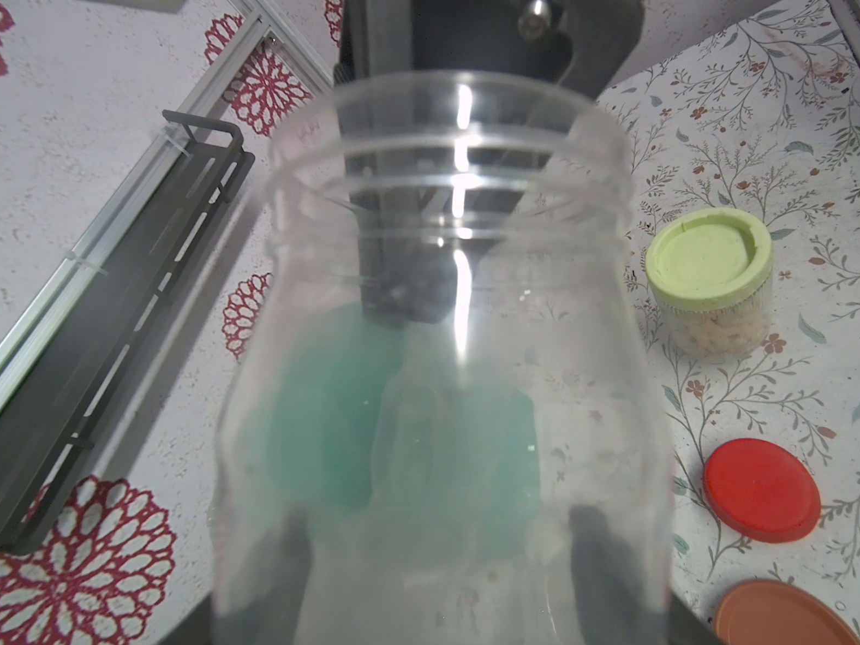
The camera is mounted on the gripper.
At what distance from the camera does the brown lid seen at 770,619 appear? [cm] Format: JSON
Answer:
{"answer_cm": 26.1}
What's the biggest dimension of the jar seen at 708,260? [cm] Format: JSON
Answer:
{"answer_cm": 13.1}
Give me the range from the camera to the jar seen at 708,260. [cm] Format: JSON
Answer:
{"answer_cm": 28.9}
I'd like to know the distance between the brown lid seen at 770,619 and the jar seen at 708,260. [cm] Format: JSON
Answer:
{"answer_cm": 24.7}
